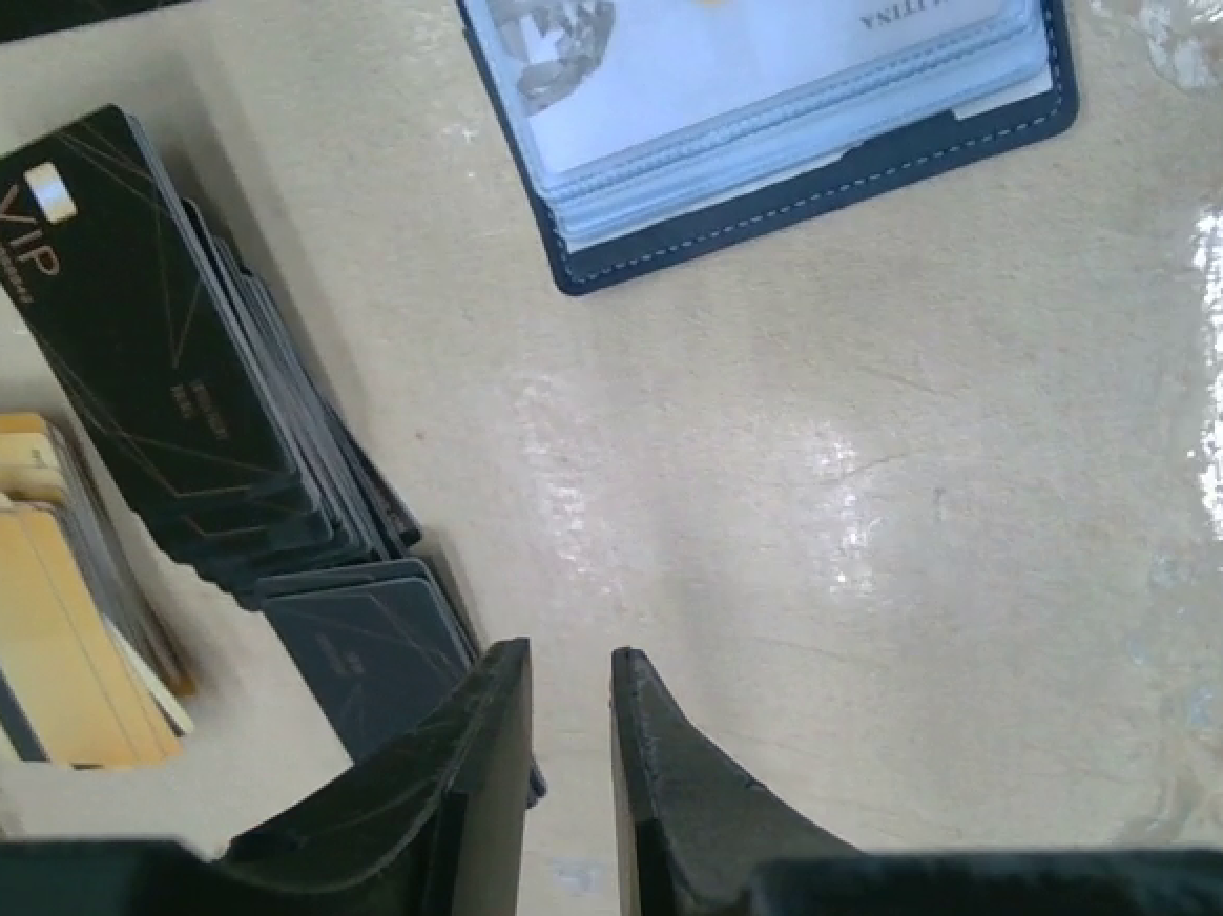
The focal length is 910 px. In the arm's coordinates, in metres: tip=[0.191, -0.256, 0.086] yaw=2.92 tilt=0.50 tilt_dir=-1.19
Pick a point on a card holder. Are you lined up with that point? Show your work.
Card holder: at (946, 141)
Spot straight below the gripper: (676, 483)
Error right in the picture ≈ 0.049 m
Error up in the picture ≈ 0.078 m
Picture right, in the arm's axes = (cos(yaw), sin(yaw)) = (cos(2.92), sin(2.92)) = (-0.976, 0.220)
Picture up, in the arm's axes = (-sin(yaw), cos(yaw)) = (-0.220, -0.976)
Move = error right × picture right + error up × picture up = 0.049 × (-0.976, 0.220) + 0.078 × (-0.220, -0.976) = (-0.065, -0.065) m
Goal = tip + move = (0.191, -0.256) + (-0.065, -0.065) = (0.126, -0.321) m
Distance to move = √((-0.065)² + (-0.065)²) = 0.092 m
Lined up (within 0.02 m)? 0.092 ≥ 0.02, so no
